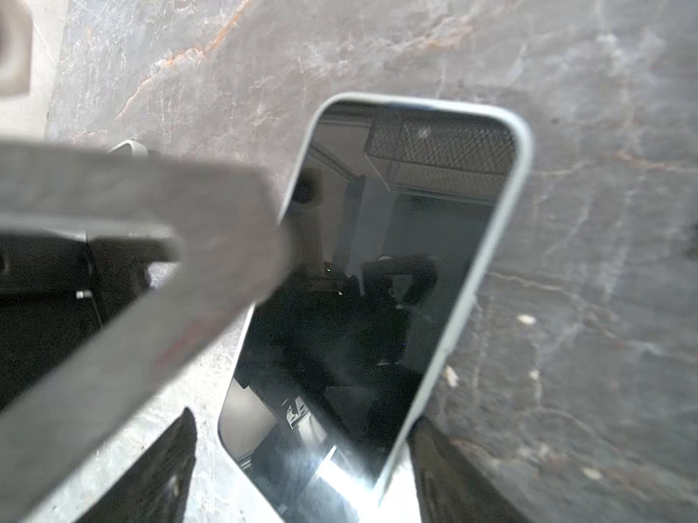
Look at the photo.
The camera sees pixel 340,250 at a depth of 11.4 centimetres.
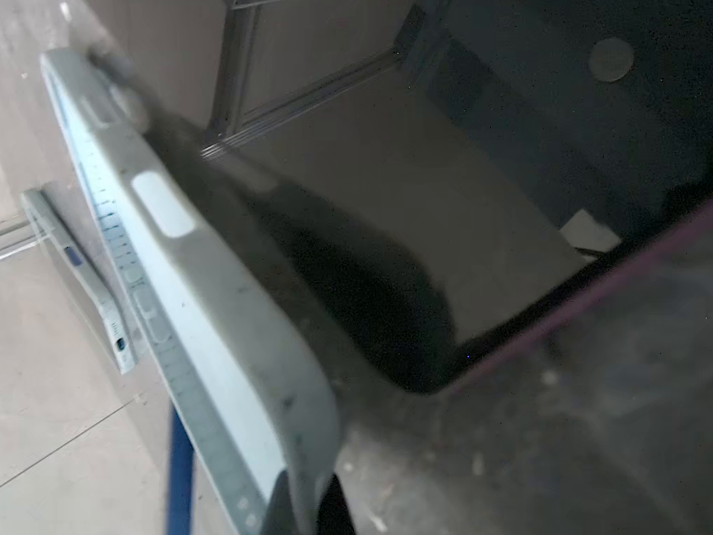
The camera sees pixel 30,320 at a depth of 60.3 centimetres.
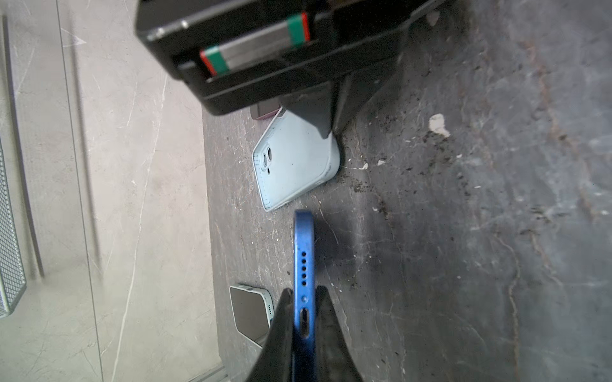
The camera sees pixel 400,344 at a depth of 13.9 centimetres.
